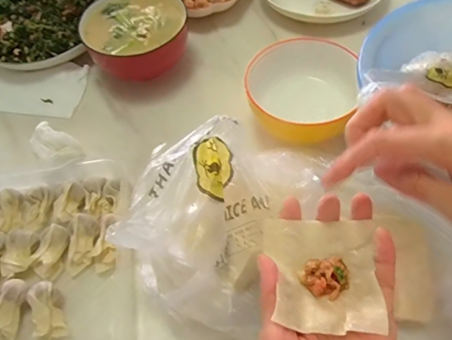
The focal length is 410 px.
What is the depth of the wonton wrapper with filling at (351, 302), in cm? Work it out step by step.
Opposite edges: (271, 316), (388, 316)
Actual size ≈ 7.7 cm
Apparent size = 388 - 271 = 117 px
Distance = focal length * actual size / apparent size = 410 * 7.7 / 117 = 27.0 cm
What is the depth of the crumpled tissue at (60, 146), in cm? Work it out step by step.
Opposite edges: (34, 129), (83, 157)
Actual size ≈ 6.3 cm
Apparent size = sqrt((83 - 34)^2 + (157 - 129)^2) = 56 px
Distance = focal length * actual size / apparent size = 410 * 6.3 / 56 = 46.1 cm
